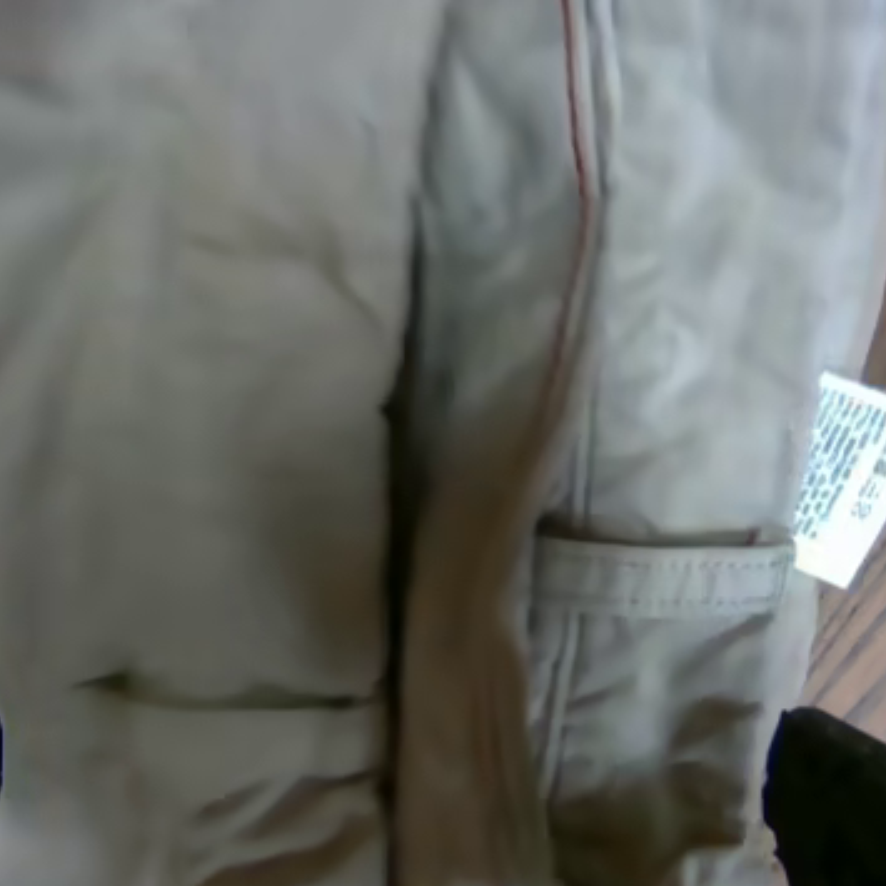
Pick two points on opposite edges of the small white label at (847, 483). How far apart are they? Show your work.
Physical size ≈ 4.1 cm
Edges: (814, 575), (881, 392)
Size in pixels = sqrt((881 - 814)^2 + (575 - 392)^2) = 195 px
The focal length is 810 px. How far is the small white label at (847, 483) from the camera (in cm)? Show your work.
Depth = focal length * physical size / size in pixels = 810 * 4.1 / 195 = 17.0 cm
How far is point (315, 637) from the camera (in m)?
0.182
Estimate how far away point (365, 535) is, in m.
0.181
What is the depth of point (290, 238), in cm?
17.4
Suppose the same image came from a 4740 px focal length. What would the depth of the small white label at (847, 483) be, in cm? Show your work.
Depth = focal length * physical size / size in pixels = 4740 * 4.1 / 195 = 99.7 cm
